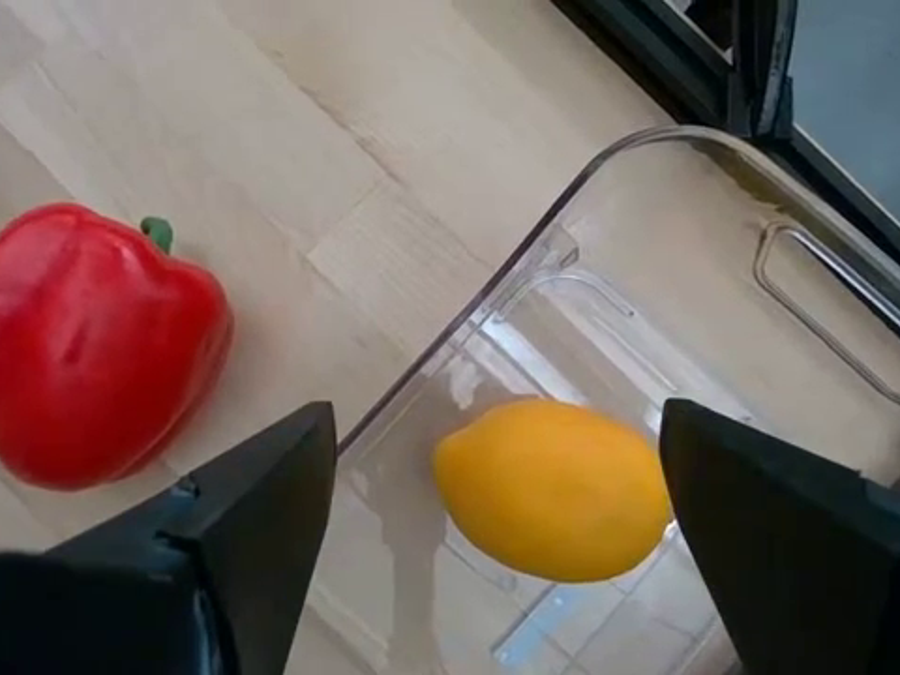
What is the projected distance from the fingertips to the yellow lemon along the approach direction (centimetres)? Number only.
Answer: 5.9
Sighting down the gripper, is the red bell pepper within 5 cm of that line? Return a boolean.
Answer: False
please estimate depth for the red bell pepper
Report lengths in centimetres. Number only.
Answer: 16.5
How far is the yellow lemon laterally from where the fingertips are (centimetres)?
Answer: 2.4 to the right
